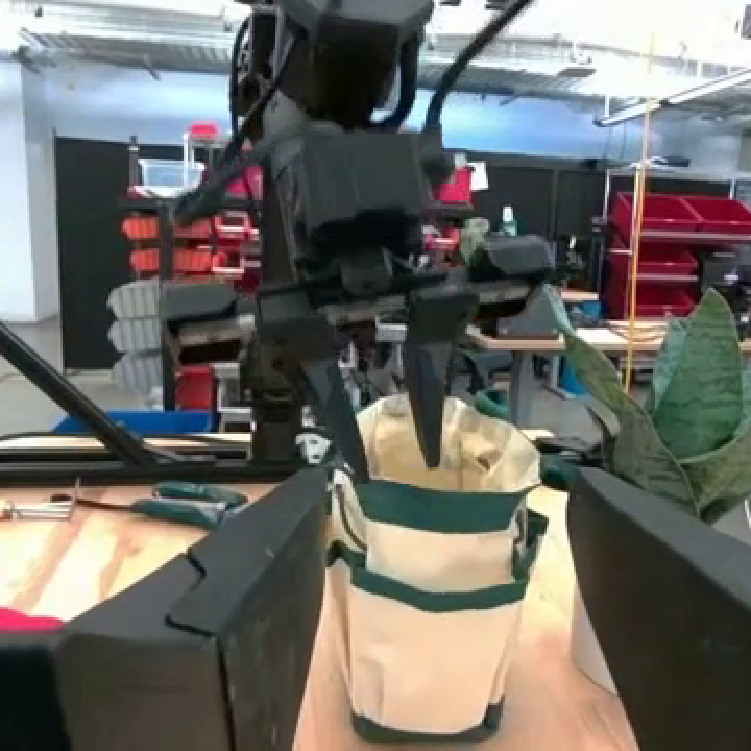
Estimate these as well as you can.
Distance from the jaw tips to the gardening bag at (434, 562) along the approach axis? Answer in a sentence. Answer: Depth-wise, along the approach, the gardening bag at (434, 562) lies in front of the fingers by 173mm.
